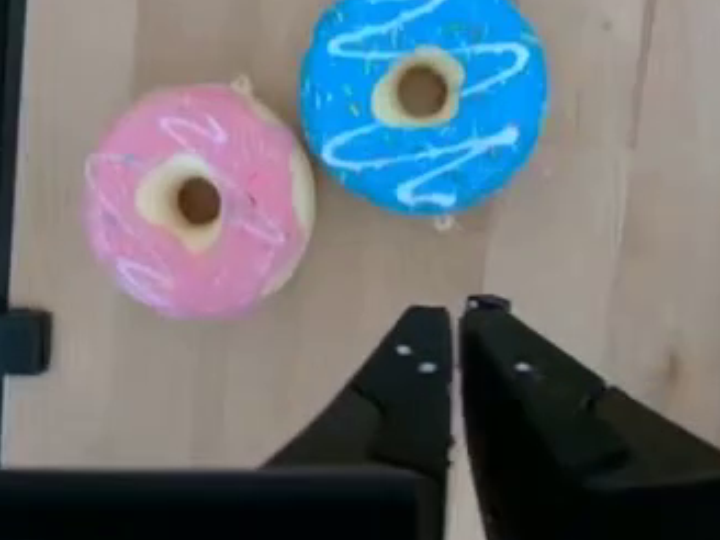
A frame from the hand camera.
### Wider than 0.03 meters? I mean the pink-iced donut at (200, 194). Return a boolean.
true

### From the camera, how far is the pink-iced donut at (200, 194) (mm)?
Close to 257 millimeters.

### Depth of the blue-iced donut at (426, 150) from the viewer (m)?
It's 0.231 meters away.

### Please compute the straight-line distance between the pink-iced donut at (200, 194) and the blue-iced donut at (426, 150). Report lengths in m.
Just about 0.085 meters.

